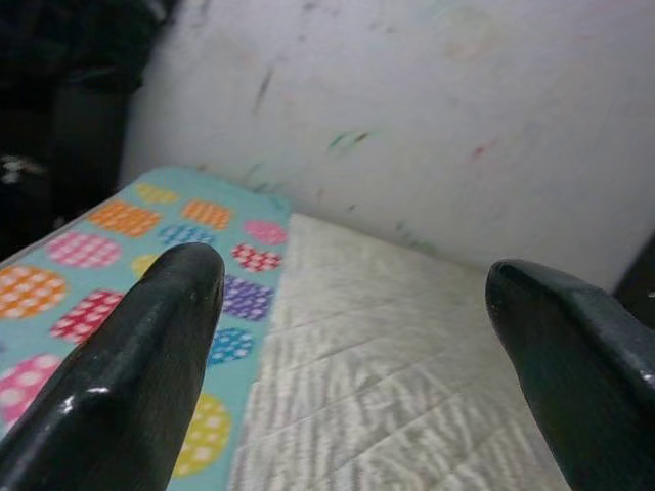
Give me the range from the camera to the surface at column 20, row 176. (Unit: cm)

101.6

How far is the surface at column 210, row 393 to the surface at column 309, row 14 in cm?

105.7

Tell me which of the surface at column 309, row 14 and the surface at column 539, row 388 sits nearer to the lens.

surface at column 539, row 388

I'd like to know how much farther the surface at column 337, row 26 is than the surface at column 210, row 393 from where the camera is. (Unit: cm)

59.5

